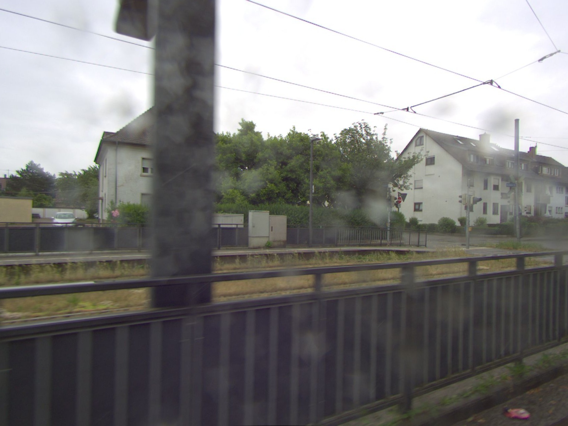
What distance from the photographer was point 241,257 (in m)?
11.1

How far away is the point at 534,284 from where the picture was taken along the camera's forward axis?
317cm

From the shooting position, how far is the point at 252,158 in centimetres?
2656

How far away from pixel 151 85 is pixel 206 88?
266mm

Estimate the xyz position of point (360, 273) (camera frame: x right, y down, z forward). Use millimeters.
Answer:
(1945, 1495, 8934)

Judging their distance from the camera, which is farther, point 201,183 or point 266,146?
point 266,146

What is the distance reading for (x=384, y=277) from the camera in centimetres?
836

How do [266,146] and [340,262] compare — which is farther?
[266,146]

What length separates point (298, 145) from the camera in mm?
25132

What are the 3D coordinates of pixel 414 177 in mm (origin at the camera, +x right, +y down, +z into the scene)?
(16756, -4401, 45066)

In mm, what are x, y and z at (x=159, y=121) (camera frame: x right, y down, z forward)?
(-546, -385, 1530)

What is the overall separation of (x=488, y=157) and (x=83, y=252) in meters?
46.2

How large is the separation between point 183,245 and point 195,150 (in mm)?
11377

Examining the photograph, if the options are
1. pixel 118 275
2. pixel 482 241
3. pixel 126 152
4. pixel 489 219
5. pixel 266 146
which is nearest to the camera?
pixel 118 275

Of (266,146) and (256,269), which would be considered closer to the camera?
(256,269)

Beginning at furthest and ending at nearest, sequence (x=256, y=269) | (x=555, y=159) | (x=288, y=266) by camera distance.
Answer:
(x=555, y=159) → (x=288, y=266) → (x=256, y=269)

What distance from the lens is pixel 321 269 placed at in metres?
8.90

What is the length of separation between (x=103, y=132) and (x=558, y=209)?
5981 centimetres

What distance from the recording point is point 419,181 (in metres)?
44.3

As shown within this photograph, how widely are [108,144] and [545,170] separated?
55.8 meters

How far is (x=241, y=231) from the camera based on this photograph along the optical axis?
13.6m

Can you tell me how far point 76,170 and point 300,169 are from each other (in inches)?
2226

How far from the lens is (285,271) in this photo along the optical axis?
8.73 metres
